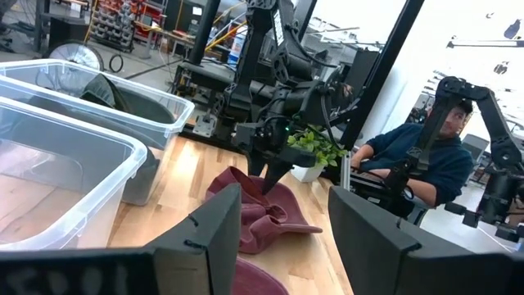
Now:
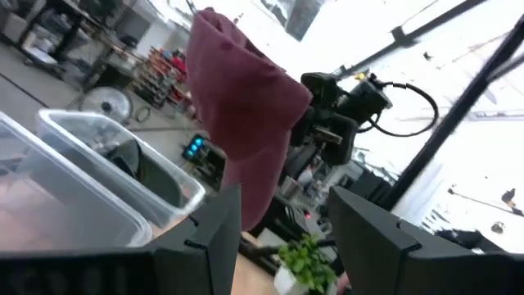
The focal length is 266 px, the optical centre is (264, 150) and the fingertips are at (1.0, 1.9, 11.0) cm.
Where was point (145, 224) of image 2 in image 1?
[137, 143]
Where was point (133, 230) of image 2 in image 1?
[126, 150]
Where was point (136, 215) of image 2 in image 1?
[125, 136]
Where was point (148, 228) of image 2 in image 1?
[142, 145]
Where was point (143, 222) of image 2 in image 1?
[135, 142]
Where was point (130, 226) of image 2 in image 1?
[124, 148]
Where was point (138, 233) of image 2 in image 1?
[132, 151]
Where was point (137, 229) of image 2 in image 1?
[130, 149]
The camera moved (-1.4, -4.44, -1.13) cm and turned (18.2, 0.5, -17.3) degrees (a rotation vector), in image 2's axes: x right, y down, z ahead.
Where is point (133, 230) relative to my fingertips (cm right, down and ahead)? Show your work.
Same point in image 1: (126, 150)
Lens distortion: small
Without the rotation = (126, 150) rotated by (-18.2, -0.5, 17.3) degrees = (113, 192)
Disparity in y = 192 - 230 = -38 px
Pixels from centre = 192 - 150 = 42 px
Depth = (focal length · move down - pixels from centre · move ahead) / disparity = (266 · (-4.44) - 42 · (-1.13)) / (-38) = (-1181.04 - (-47.46)) / (-38) = -1133.58 / (-38) = 29.8 cm
Right of the camera ≈ -14.8 cm
Down from the camera ≈ 9.1 cm
From the fingertips = (right, down, depth) - fingertips = (-14.8, 9.1, 29.8) - (1.0, 1.9, 11.0) = (-15.8, 7.2, 18.8) cm
If I closed now, would that point be between the fingertips? no
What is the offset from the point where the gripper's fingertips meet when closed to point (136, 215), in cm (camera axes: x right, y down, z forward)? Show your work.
Same point in image 1: (125, 136)
Lens distortion: small
Without the rotation = (125, 136) rotated by (-18.2, -0.5, 17.3) degrees = (119, 178)
Disparity in y = 178 - 215 = -37 px
Pixels from centre = 178 - 150 = 28 px
Depth = (focal length · move down - pixels from centre · move ahead) / disparity = (266 · (-4.44) - 28 · (-1.13)) / (-37) = (-1181.04 - (-31.64)) / (-37) = -1149.4 / (-37) = 31.1 cm
Right of the camera ≈ -15.1 cm
Down from the camera ≈ 7.7 cm
From the fingertips = (right, down, depth) - fingertips = (-15.1, 7.7, 31.1) - (1.0, 1.9, 11.0) = (-16.1, 5.8, 20.1) cm
If I closed now, would that point be between the fingertips? no
